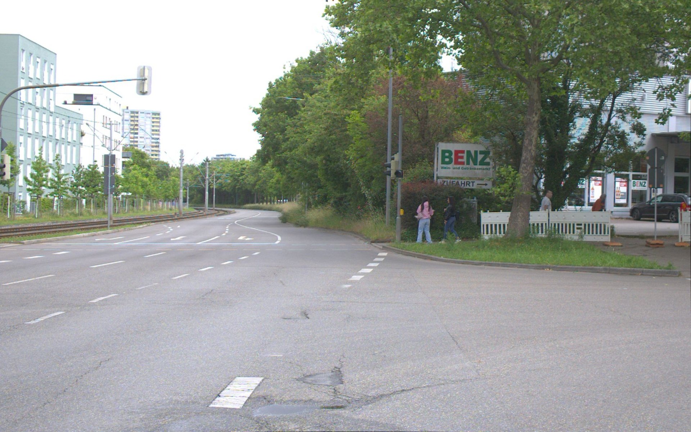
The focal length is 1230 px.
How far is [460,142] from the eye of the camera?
45298 mm

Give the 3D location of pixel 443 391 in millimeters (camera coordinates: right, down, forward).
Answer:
(807, 1427, 9879)

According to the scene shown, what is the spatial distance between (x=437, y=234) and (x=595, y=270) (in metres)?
13.4

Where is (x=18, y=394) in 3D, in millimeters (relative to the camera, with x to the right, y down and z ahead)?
(-2496, 1395, 9479)

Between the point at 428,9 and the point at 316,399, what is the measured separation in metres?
27.6

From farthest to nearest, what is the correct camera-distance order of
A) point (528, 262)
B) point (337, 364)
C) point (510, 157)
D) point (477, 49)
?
point (510, 157), point (477, 49), point (528, 262), point (337, 364)

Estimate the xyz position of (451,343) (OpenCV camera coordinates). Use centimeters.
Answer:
(117, 142, 1330)

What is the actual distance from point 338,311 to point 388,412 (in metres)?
7.99

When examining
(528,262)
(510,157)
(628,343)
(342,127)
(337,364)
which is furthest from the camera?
(342,127)

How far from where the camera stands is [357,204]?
223 feet

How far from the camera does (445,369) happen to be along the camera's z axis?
1119cm

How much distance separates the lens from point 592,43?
34528 millimetres

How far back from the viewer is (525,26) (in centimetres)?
4098

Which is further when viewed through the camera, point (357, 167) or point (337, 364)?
point (357, 167)

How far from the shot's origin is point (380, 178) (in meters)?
53.2

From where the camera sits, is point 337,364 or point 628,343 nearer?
point 337,364

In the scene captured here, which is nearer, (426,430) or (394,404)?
(426,430)

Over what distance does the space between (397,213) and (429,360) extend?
3613 cm

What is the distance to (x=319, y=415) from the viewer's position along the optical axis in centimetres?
879

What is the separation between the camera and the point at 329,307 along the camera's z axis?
17397mm

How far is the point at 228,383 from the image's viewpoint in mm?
10010

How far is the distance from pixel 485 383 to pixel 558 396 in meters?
0.99

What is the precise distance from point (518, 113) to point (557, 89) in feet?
9.44
